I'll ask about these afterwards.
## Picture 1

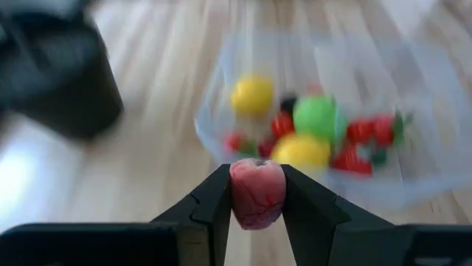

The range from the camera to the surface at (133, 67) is 34.1 cm.
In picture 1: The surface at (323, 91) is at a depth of 29.1 cm.
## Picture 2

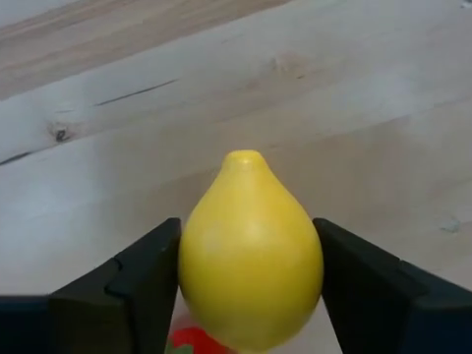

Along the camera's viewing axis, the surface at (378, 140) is 10.7 cm out.
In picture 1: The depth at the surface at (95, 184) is 24.0 cm.
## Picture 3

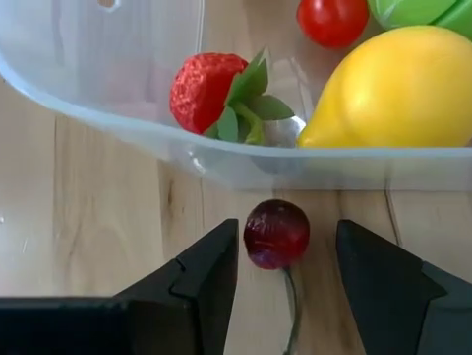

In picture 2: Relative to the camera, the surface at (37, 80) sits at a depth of 10.2 cm.
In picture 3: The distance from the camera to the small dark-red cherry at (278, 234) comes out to 9.6 cm.
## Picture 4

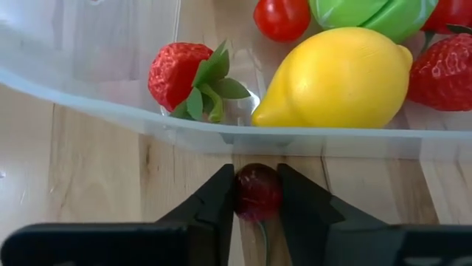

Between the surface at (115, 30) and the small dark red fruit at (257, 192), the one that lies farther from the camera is the surface at (115, 30).
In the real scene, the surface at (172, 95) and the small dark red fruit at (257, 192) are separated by 5.0 cm, point to point.
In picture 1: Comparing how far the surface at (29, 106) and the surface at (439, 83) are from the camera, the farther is the surface at (439, 83).
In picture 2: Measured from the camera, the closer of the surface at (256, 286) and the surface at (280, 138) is the surface at (256, 286).
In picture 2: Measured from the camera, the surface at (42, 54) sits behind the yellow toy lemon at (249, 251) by 2.0 cm.
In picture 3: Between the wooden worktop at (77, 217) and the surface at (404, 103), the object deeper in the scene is the wooden worktop at (77, 217).
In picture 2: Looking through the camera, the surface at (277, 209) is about 8.7 cm away.
